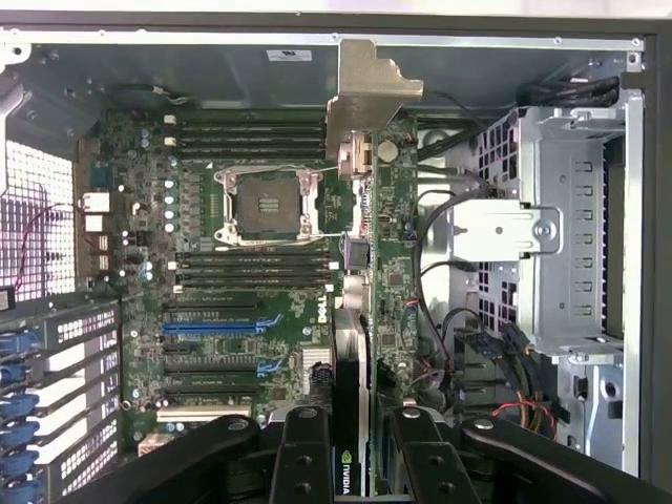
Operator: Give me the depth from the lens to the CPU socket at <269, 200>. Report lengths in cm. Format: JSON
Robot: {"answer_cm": 39}
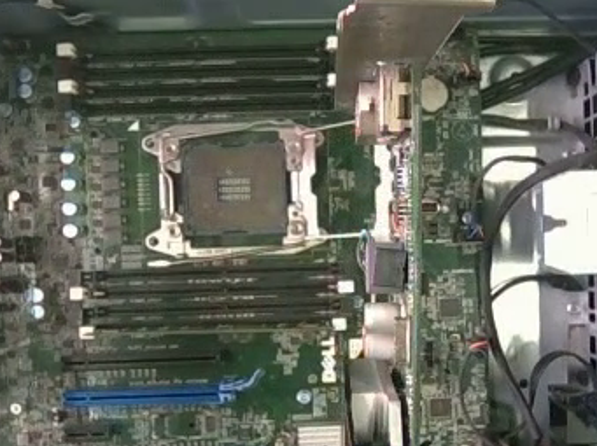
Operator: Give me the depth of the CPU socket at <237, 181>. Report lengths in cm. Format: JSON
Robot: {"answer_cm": 39}
